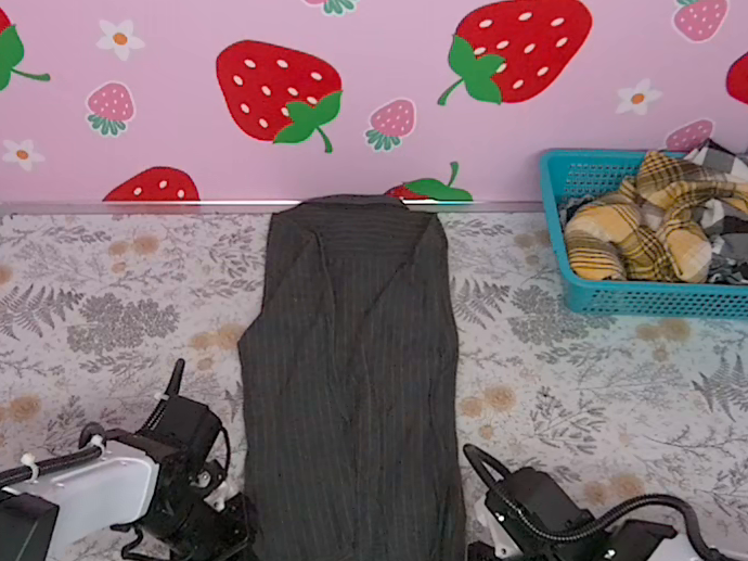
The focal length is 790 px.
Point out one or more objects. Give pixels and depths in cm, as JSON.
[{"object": "dark grey pinstripe shirt", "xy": [345, 351], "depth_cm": 105.5}, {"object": "yellow plaid shirt", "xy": [710, 211], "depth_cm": 107.5}]
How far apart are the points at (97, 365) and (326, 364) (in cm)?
30.7
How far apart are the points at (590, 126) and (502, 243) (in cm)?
21.5
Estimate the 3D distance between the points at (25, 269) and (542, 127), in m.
0.787
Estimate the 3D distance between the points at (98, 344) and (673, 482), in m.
0.754
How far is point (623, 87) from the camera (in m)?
1.110
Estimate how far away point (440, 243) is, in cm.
115.7
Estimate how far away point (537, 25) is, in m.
1.037
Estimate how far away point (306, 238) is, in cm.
115.9
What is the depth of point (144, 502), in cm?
66.5
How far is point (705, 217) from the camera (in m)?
1.080
